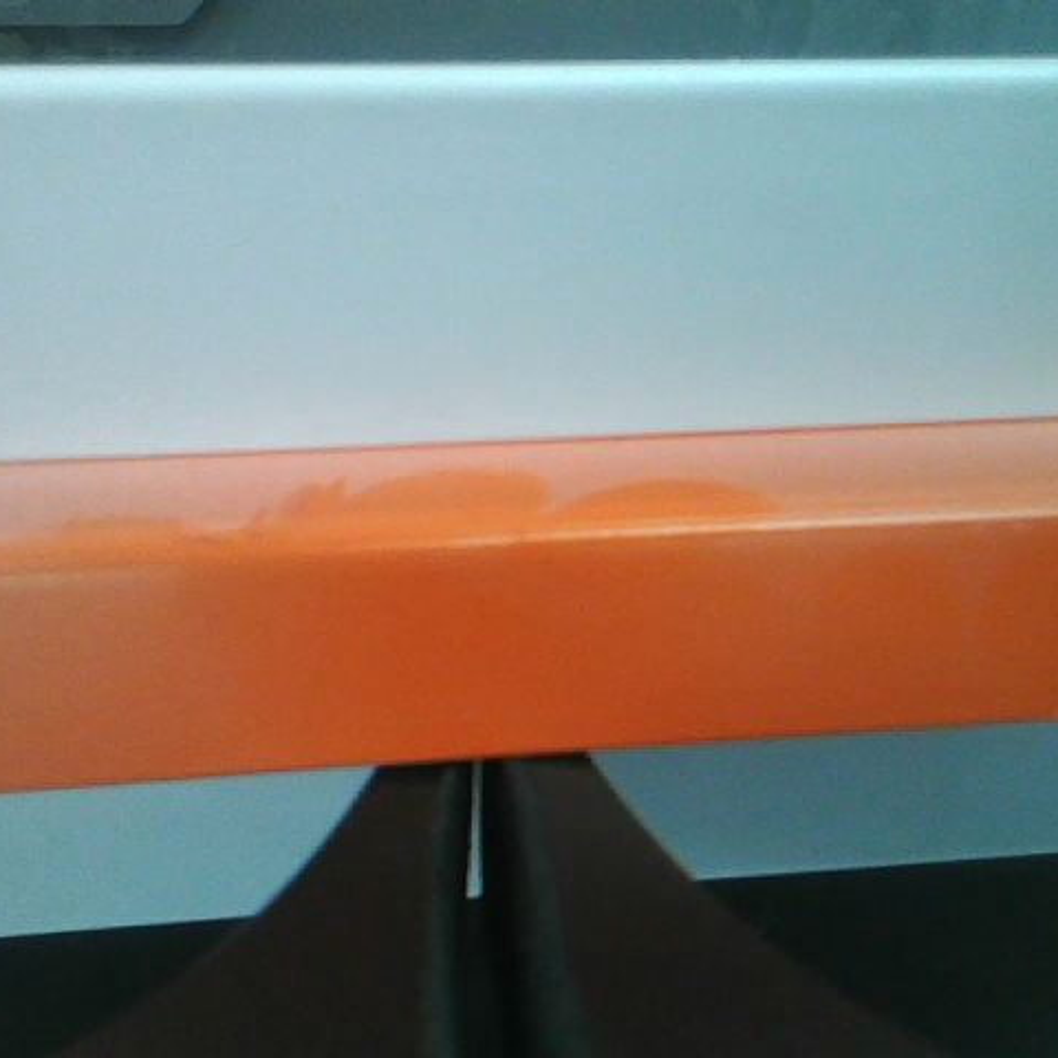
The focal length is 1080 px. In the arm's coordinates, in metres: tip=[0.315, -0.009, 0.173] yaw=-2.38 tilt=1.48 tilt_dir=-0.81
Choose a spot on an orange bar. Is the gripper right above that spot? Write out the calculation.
Orange bar: pixel (20, 627)
Going straight down, the gripper lands at: (478, 750)
Offset right in the picture: about -0.038 m
Offset up in the picture: about -0.017 m (measured parallel to the ground, though from here the point appears above the landing spot)
Picture right, in the arm's axes = (cos(yaw), sin(yaw)) = (cos(-2.38), sin(-2.38)) = (-0.724, -0.690)
Picture up, in the arm's axes = (-sin(yaw), cos(yaw)) = (0.690, -0.724)
Move = offset right * picture right + offset up * picture up = -0.038 * (-0.724, -0.690) + (-0.017) * (0.690, -0.724) = (0.016, 0.039) m
Target = tip + move = (0.315, -0.009) + (0.016, 0.039) = (0.331, 0.030) m
Distance to move = sqrt(0.016^2 + 0.039^2) = 0.042 m
Lined up (within 0.02 m)? 0.042 >= 0.02, so no
